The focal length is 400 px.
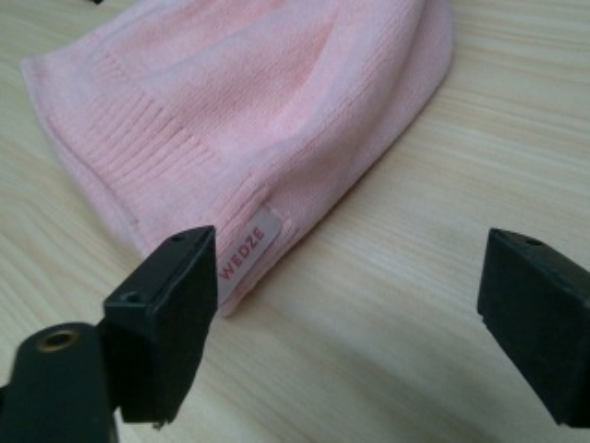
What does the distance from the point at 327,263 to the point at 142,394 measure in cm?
8.9

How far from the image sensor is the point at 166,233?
0.142 meters

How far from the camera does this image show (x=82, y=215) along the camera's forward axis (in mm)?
190

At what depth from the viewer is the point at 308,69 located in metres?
0.169

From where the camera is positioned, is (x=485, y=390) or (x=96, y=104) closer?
(x=485, y=390)

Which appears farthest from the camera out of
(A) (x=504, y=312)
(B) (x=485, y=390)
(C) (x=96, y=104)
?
(C) (x=96, y=104)

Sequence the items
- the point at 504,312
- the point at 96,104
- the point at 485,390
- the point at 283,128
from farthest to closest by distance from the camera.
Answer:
the point at 96,104 > the point at 283,128 > the point at 485,390 > the point at 504,312

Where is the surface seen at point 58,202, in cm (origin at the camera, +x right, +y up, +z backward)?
(-11.5, 0.9, -19.8)

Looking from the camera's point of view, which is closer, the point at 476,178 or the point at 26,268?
the point at 476,178

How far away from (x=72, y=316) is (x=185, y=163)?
75mm

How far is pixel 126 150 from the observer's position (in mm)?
169

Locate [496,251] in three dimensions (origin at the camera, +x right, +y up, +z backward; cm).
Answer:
(4.5, -0.7, -8.7)

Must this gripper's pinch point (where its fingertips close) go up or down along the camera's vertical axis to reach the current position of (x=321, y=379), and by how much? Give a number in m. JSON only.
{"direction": "down", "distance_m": 0.044}

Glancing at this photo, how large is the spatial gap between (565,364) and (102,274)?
16.3cm

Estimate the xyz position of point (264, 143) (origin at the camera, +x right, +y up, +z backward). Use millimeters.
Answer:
(-12, 31, -159)

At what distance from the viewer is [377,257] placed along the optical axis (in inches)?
5.65

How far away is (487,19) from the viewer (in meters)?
0.192

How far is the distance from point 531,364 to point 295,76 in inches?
5.40

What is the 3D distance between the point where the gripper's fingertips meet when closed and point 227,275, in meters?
0.040

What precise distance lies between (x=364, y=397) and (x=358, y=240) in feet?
0.177

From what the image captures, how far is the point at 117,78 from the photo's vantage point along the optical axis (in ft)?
0.615

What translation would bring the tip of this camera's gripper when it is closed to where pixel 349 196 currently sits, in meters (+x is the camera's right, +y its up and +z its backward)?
(0.009, 0.016, -0.048)

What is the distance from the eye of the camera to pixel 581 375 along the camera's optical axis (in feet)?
0.207

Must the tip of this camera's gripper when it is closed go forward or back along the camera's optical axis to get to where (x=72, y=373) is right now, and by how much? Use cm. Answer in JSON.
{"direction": "back", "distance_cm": 5.6}

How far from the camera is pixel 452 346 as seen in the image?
0.402ft

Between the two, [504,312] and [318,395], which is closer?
[504,312]

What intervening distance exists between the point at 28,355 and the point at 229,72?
13.6cm
